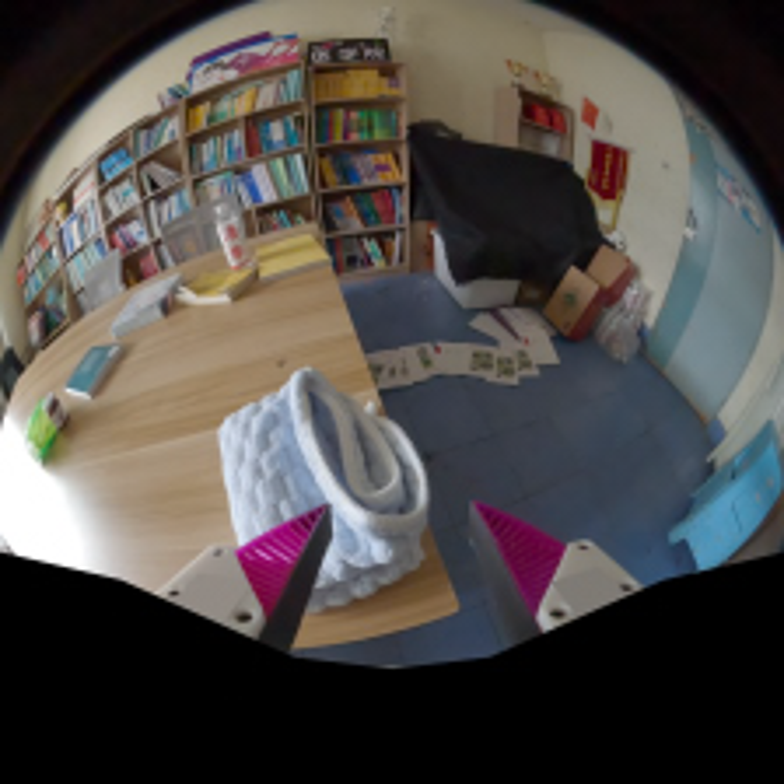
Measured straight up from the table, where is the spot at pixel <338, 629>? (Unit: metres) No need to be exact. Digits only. 0.00
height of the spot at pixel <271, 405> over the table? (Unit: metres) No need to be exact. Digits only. 0.08
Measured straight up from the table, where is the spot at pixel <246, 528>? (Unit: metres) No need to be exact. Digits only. 0.06
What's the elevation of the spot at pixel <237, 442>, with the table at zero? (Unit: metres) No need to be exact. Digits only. 0.07
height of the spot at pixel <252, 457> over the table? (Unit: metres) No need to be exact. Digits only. 0.07
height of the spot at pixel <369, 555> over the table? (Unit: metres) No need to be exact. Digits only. 0.07
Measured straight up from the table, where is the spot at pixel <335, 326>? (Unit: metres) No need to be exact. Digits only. 0.00
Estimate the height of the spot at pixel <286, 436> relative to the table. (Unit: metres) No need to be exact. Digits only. 0.07
